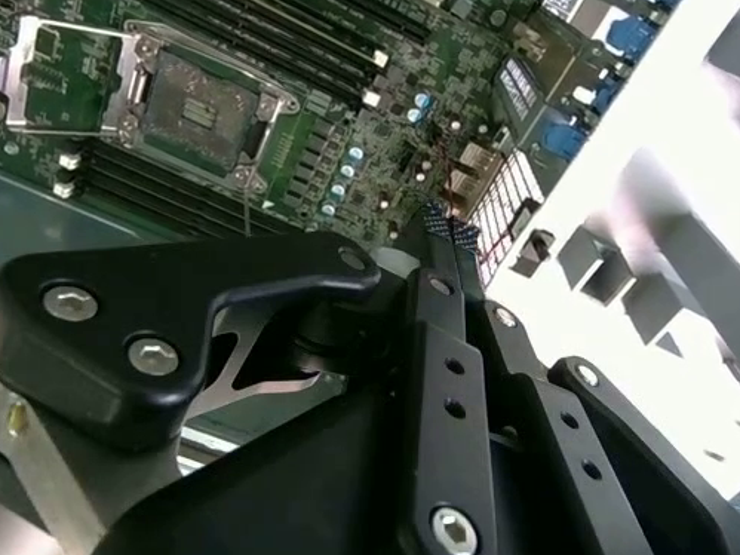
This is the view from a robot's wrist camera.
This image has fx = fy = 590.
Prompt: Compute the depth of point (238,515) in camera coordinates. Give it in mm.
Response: 62

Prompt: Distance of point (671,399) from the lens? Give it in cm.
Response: 46.4

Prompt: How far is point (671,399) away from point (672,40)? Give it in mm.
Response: 370

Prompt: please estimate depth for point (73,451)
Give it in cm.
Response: 6.9

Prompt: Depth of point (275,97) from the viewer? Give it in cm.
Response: 33.7

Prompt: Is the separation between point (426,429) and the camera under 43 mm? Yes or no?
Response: no

